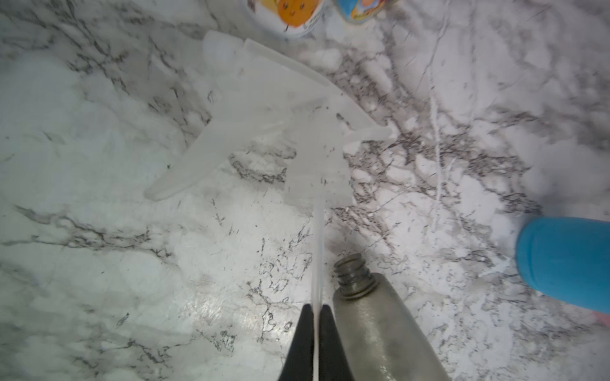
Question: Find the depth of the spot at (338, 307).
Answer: 16.1 centimeters

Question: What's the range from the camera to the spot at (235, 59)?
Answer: 15.6 centimeters

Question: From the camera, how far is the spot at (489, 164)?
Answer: 22.2 centimeters

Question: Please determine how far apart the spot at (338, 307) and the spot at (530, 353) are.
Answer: 27.1 centimeters

